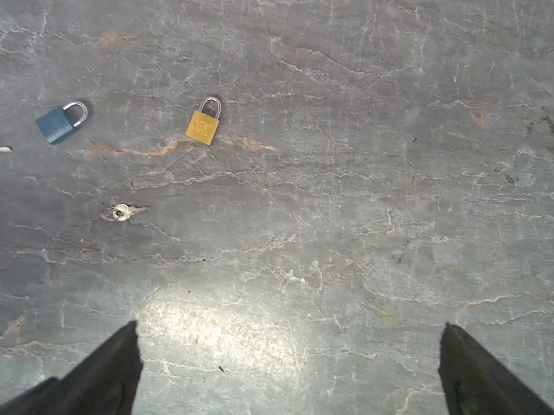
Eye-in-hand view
If the blue padlock @ (x=58, y=125) drifted to the right in the image and the brass padlock @ (x=203, y=126) didn't move, would the two get closer horizontally?
yes
Should a centred tool travel towards or away from the right side of the frame to grab the blue padlock @ (x=58, y=125)?
away from
